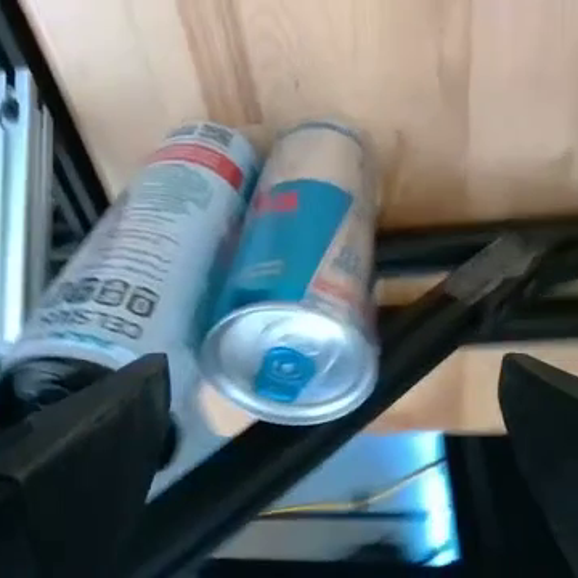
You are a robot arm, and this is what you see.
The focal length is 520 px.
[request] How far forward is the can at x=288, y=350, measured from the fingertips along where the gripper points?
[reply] 4.3 cm
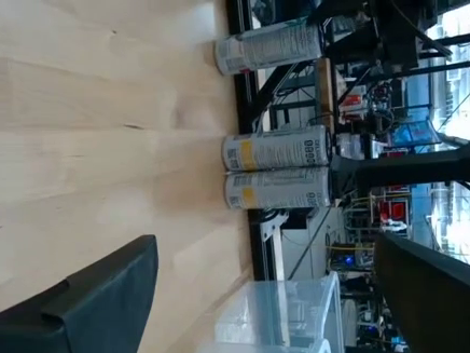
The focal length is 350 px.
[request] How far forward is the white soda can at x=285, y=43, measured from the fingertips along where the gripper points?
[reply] 43.0 cm
